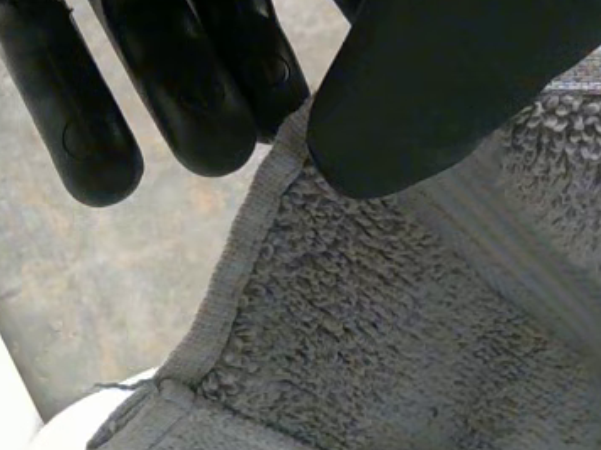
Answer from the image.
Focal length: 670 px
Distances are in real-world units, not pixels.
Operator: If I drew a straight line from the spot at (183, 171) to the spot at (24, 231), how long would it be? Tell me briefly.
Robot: approx 18 cm
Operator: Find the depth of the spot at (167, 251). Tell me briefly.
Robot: 71 cm from the camera.
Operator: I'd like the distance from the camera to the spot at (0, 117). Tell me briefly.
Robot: The spot at (0, 117) sits about 67 cm away.
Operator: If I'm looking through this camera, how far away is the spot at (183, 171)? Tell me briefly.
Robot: It's about 70 cm away.
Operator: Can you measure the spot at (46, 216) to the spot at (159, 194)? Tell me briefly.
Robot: My estimate is 12 cm.
